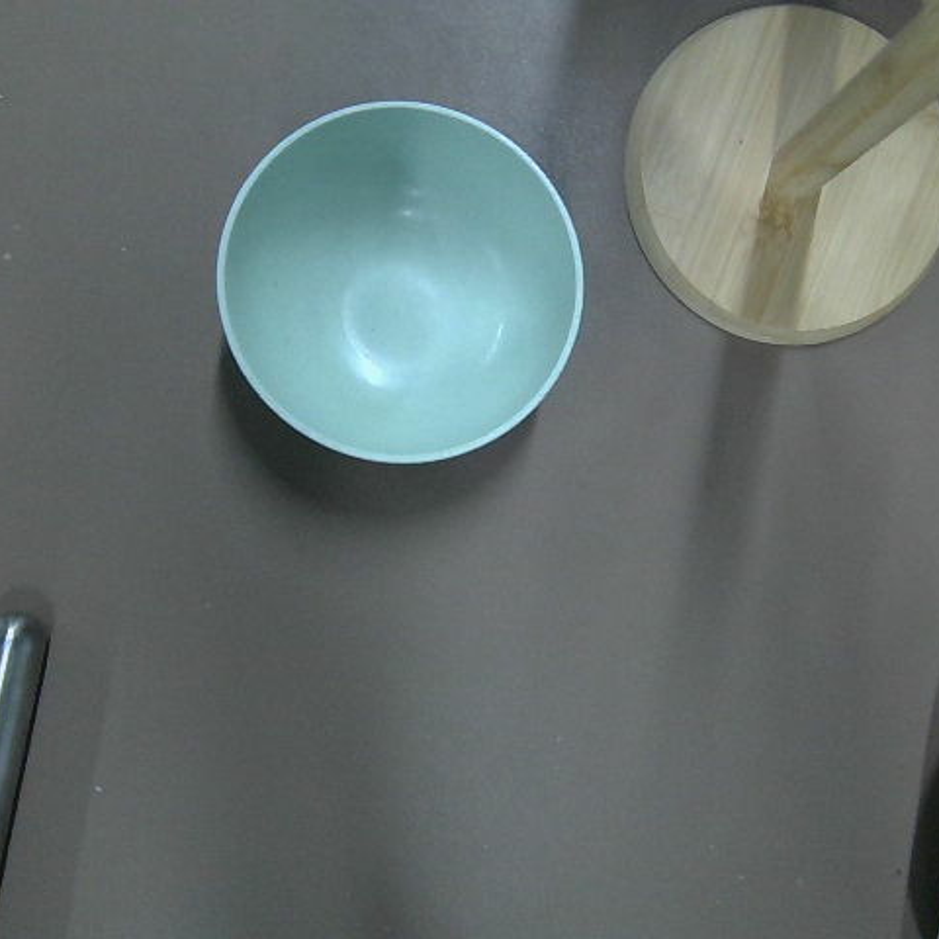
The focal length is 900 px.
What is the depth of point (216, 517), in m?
0.378
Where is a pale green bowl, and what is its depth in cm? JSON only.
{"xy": [400, 280], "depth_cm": 37.9}
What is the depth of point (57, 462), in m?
0.372
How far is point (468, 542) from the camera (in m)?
0.387
